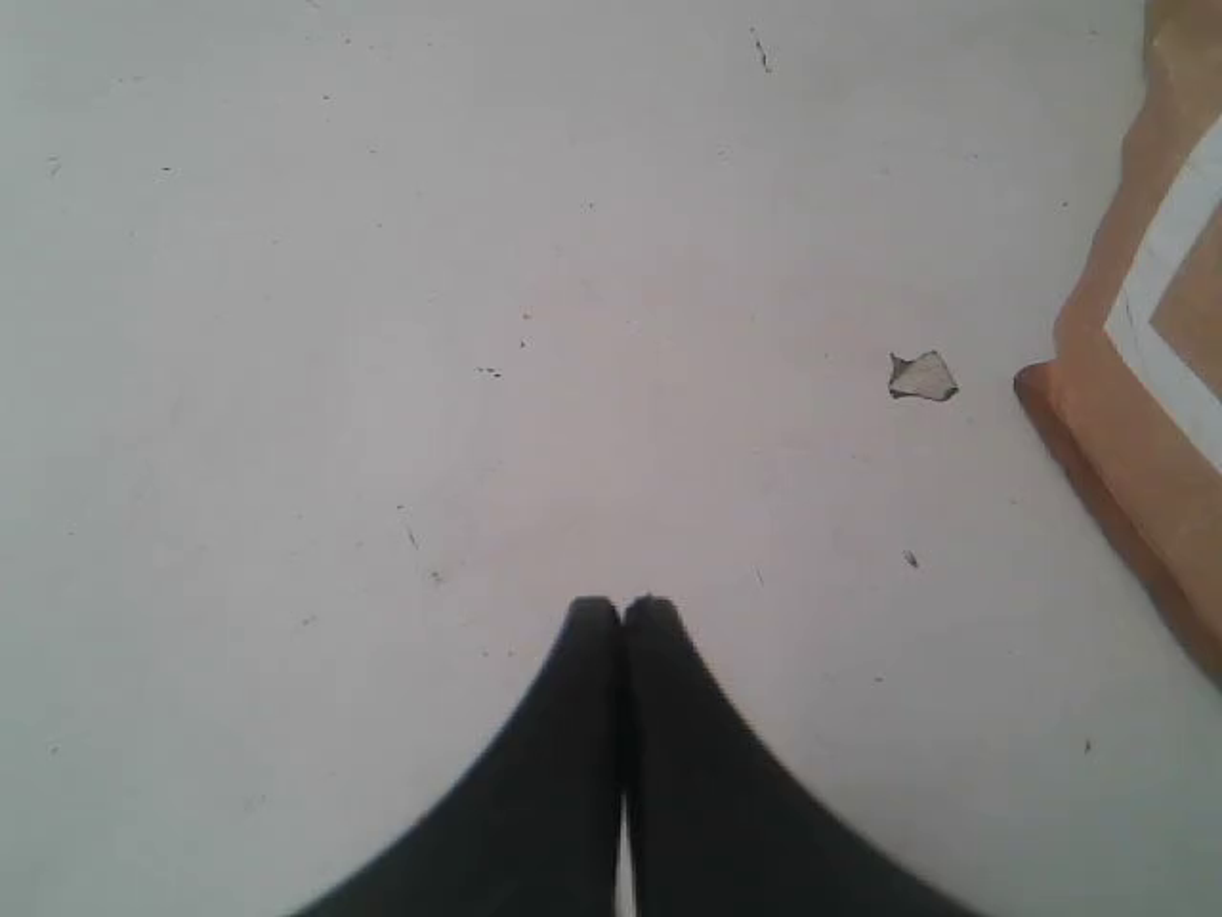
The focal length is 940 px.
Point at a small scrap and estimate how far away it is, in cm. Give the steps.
Position in the image: (923, 377)
Edges: (891, 373), (954, 377)
Size in the image = sqrt((954 - 891)^2 + (377 - 373)^2) = 63 px
Physical size: about 1.8 cm
Depth = focal length * physical size / size in the image = 940 * 1.8 / 63 = 26.9 cm
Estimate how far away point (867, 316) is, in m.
0.297
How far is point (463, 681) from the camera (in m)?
0.224
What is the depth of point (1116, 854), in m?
0.186
